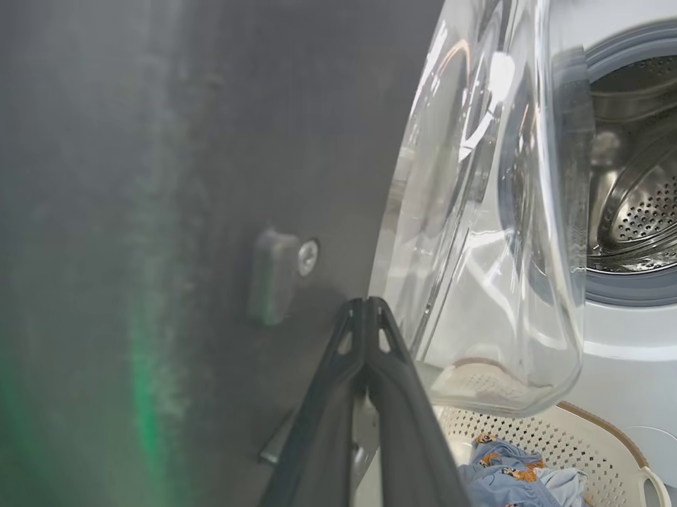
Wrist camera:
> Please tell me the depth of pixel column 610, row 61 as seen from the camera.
about 0.315 meters
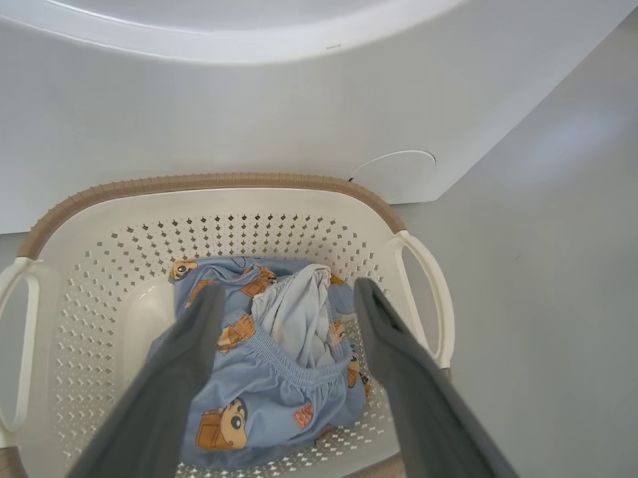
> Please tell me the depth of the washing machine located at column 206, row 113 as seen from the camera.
about 0.213 meters
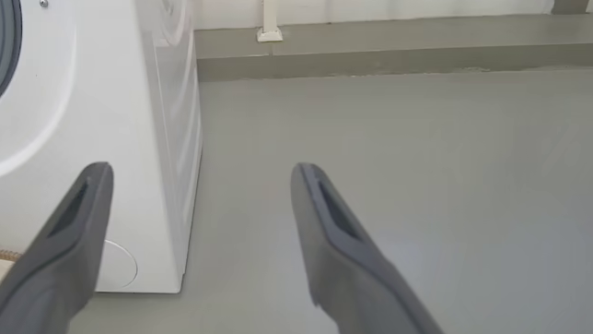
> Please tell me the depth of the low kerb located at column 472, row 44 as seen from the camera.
about 1.227 meters
